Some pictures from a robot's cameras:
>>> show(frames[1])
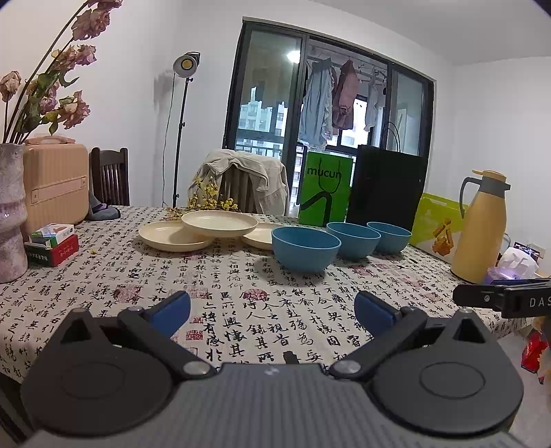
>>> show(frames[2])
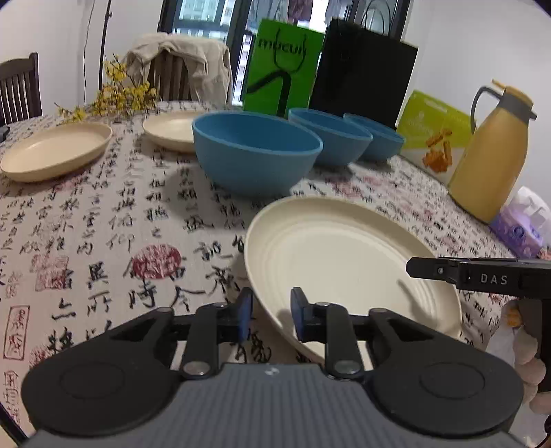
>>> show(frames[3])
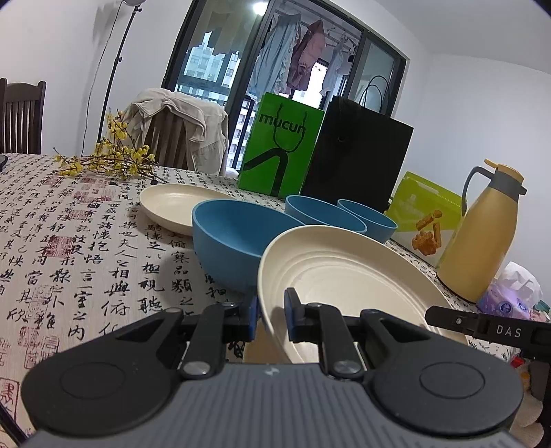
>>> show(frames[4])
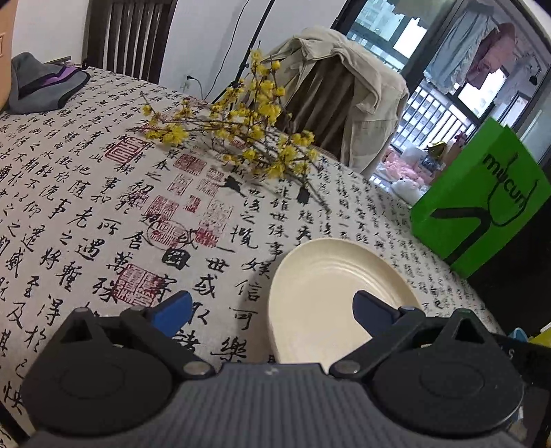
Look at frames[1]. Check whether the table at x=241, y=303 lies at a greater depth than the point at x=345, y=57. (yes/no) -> No
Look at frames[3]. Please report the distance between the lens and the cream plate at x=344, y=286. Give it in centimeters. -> It's about 21.5 cm away.
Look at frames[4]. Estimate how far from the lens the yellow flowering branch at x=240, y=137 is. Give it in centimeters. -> It's 34.4 cm away.
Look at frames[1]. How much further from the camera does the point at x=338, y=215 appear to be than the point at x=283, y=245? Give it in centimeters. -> Roughly 47.2 cm.
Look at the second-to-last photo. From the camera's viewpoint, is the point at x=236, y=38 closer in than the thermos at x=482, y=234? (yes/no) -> No
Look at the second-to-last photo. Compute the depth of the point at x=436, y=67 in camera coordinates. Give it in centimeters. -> The camera is 233.7 cm from the point at x=436, y=67.
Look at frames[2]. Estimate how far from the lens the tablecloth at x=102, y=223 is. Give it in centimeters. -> Close to 21.3 cm.
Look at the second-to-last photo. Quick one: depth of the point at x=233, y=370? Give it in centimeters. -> 5.8 cm.
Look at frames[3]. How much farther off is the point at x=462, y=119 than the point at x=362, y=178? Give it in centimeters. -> 134.6 cm more distance.
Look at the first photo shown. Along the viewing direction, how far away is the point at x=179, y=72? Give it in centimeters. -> 163.0 cm or so.
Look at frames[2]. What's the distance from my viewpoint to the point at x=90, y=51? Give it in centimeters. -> About 107.8 cm.
